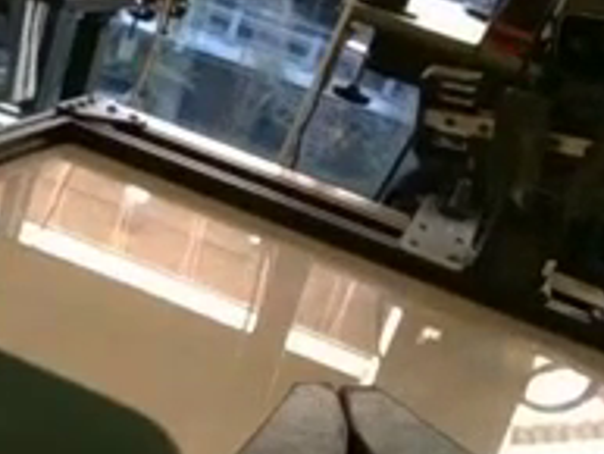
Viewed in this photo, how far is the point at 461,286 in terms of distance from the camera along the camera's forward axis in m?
0.756

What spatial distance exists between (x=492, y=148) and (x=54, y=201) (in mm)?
283

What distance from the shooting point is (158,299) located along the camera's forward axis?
0.578 meters

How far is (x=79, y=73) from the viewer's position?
2.366 metres

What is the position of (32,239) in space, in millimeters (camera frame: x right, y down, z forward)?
(-161, 8, 595)

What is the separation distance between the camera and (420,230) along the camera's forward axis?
80.6 centimetres

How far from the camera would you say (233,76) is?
349.3cm

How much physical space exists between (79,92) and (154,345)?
1.955m

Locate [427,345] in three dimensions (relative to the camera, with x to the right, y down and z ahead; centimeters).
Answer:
(7.7, 7.5, 64.4)

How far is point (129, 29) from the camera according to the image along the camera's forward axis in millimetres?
2351

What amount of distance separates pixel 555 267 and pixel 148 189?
0.323 meters

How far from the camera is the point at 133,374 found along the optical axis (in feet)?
1.588

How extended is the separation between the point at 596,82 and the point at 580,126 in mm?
26

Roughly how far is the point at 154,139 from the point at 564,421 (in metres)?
0.405

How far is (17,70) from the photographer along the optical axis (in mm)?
2776

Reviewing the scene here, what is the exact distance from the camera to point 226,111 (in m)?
3.519

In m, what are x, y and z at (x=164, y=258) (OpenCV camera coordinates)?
(-0.088, 0.020, 0.636)
